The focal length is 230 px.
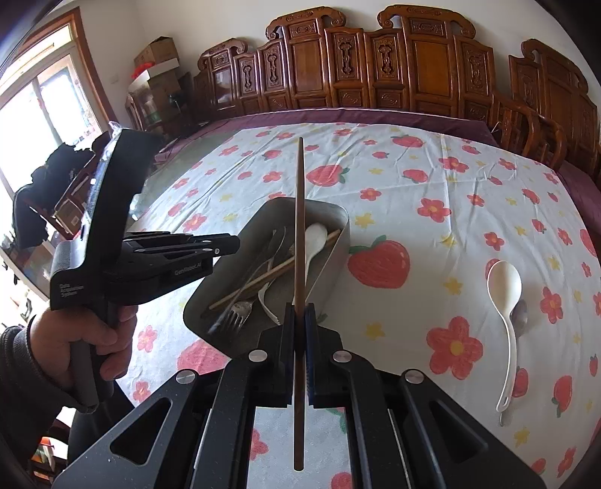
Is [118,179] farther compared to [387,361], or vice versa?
[387,361]

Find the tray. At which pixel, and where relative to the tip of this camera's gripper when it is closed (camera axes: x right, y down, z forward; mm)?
(331,271), offset (32, -18, 112)

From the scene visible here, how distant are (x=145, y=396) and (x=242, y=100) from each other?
5.648 ft

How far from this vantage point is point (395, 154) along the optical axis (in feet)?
1.43

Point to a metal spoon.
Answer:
(520, 320)

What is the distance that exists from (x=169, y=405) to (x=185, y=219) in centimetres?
45.0

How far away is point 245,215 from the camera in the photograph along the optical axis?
395 mm

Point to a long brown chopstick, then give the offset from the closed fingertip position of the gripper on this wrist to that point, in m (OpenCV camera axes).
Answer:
(299, 226), offset (-0.001, -0.052, -0.002)

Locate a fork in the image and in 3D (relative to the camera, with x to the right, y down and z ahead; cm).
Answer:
(229,320), at (-7.9, 7.5, 24.8)

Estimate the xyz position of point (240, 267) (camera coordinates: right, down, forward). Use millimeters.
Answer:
(-76, 17, 292)

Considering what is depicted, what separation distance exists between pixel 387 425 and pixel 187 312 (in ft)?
0.75

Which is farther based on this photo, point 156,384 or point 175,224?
point 175,224

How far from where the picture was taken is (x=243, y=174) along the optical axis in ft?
1.66

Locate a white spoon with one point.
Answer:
(503, 282)

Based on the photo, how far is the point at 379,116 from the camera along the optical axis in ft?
2.94

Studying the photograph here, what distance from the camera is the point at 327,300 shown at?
0.846 feet

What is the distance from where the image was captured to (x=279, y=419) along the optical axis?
0.593 ft

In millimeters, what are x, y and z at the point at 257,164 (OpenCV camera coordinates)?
(-102, -215, 524)

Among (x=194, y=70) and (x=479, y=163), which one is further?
(x=194, y=70)

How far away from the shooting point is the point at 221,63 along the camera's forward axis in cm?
121.2

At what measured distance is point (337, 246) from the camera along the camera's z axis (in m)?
0.24

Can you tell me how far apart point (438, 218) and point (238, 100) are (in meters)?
1.64
